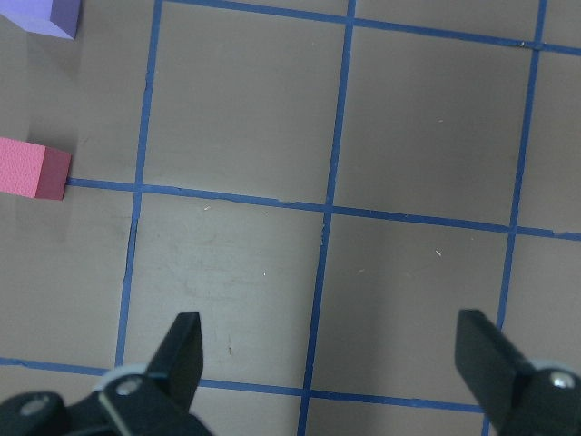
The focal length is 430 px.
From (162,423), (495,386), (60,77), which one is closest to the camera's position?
(162,423)

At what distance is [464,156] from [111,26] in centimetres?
47.1

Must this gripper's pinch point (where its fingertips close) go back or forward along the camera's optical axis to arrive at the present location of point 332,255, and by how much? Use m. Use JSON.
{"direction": "forward", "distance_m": 0.380}

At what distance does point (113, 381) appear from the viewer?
100mm

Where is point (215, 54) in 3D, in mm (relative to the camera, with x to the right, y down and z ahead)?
(-103, -203, 529)

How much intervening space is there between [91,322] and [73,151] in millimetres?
215

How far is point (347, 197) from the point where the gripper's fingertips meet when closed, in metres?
0.388

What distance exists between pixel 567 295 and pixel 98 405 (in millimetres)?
608

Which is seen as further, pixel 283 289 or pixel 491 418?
pixel 283 289

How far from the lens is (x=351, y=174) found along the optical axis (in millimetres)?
538

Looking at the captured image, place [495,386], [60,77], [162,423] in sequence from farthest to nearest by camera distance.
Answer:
[60,77] > [495,386] > [162,423]

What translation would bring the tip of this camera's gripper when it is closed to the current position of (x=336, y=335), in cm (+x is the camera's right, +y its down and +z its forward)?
(3.8, 11.3, 38.3)

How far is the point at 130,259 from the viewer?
0.531 m

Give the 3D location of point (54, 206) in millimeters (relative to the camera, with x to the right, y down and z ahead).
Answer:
(-302, -13, 526)

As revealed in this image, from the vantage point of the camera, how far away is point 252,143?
53.3 centimetres

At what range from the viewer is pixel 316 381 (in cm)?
54.2

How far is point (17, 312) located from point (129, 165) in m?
0.231

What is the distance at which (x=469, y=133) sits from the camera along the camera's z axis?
0.542 m

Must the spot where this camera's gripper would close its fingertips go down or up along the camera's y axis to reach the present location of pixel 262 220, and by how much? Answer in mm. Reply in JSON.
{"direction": "up", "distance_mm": 34}

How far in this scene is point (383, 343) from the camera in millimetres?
544

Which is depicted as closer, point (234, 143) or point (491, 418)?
point (491, 418)

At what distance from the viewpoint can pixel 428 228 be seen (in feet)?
1.780

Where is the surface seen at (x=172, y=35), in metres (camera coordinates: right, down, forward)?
(-0.155, -0.225, 0.526)

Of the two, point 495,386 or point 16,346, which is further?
point 16,346

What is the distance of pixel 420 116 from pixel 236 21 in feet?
0.854

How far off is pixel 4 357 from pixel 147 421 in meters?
0.576

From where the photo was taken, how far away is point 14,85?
52.1 centimetres
